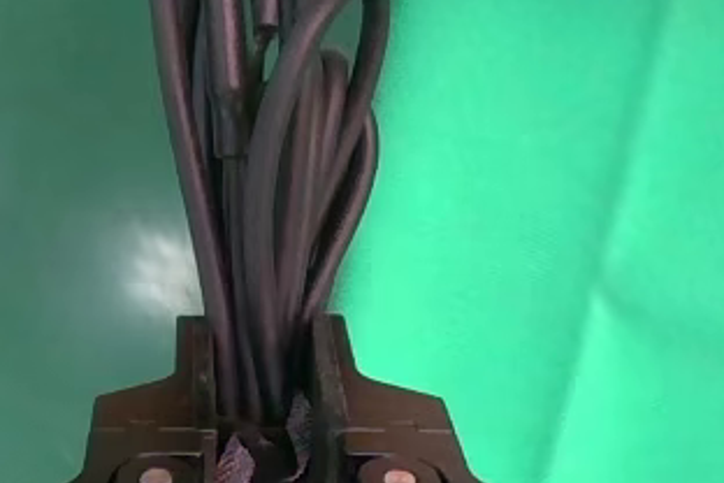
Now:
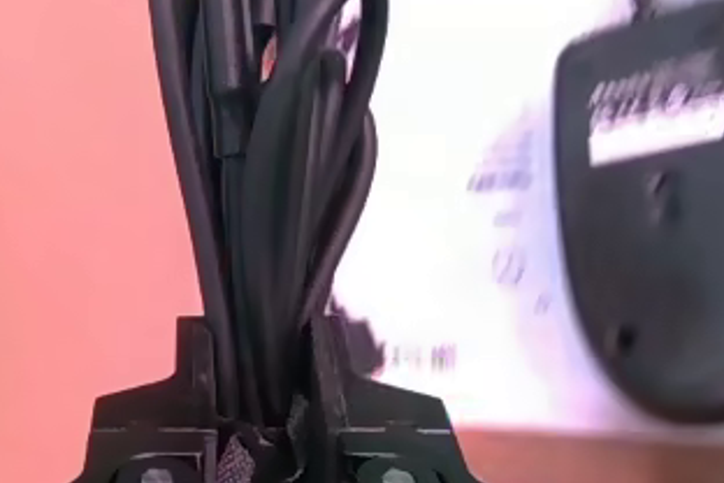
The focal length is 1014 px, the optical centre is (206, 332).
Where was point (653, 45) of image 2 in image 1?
out of view
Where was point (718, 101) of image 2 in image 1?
out of view
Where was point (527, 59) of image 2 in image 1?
out of view
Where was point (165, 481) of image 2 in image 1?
on the gripper
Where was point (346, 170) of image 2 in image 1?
on the gripper
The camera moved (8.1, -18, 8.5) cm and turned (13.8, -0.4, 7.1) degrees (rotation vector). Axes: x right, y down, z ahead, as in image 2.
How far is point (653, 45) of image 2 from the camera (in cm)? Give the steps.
In image 1: out of view, so can't triangulate
Depth ≈ 24.7 cm
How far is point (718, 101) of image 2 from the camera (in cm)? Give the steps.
In image 1: out of view, so can't triangulate
Depth ≈ 23.6 cm
